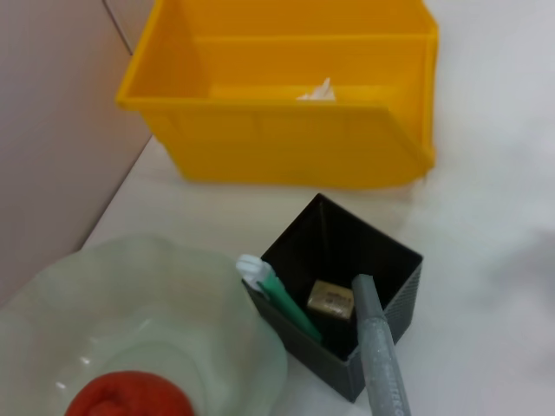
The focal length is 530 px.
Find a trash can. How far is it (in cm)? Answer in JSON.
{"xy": [220, 69], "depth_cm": 50.1}
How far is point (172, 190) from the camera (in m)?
0.469
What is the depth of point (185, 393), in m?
0.371
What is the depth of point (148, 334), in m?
0.401
